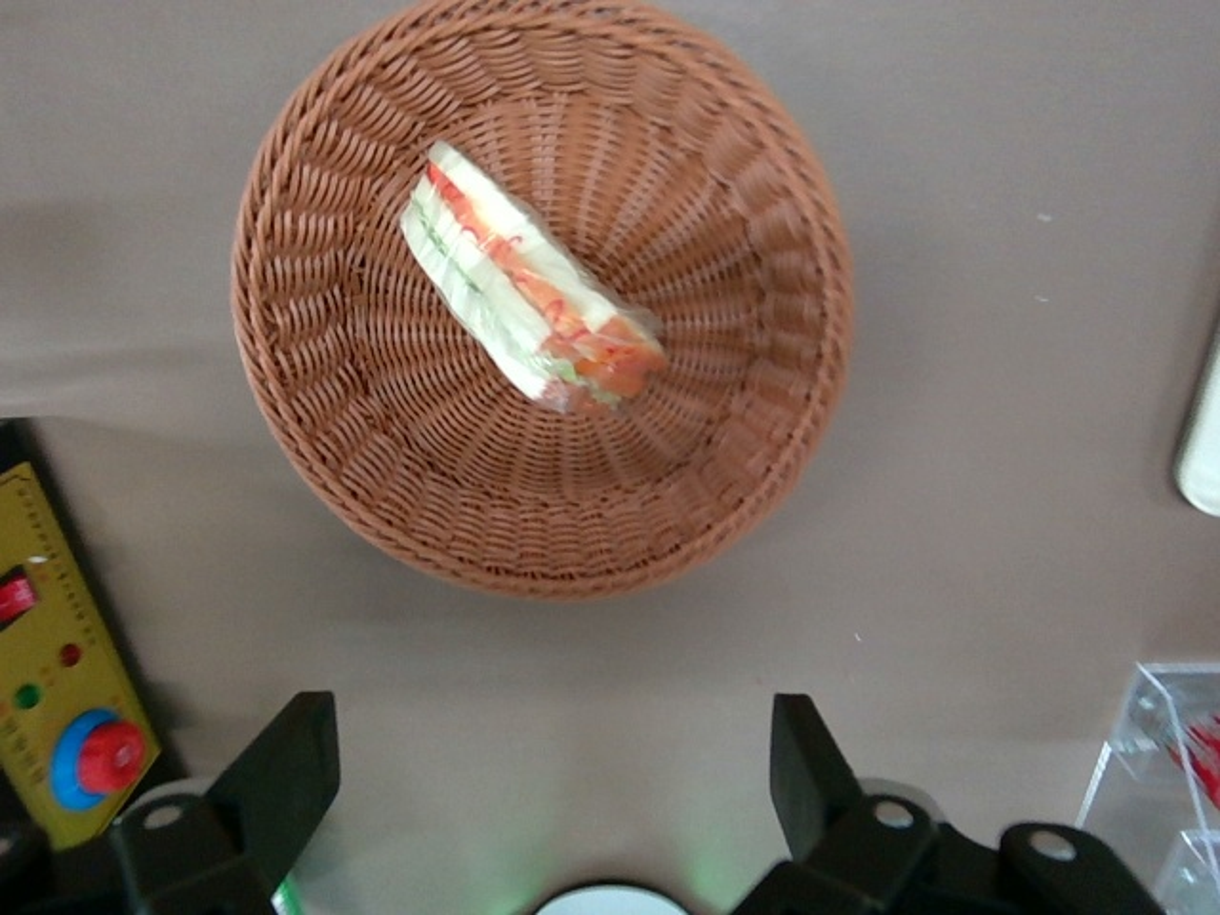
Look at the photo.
1. If the robot finishes with the red button @ (113, 757) and moves on to the sandwich, is its sideways motion in the image to the right or left?
right
2. Towing the red button @ (113, 757) and the sandwich away from the lens together, is the sandwich the trailing one?
yes
3. If the red button @ (113, 757) is dragged toward the sandwich, which side of the red button @ (113, 757) trails, right or left?
left
4. With the gripper at the image centre, which of its sides is less likely to bump the basket @ (382, 479), left or right?
right
5. With only the camera's flash as light, would the sandwich receive more flash light than the red button @ (113, 757)?
yes
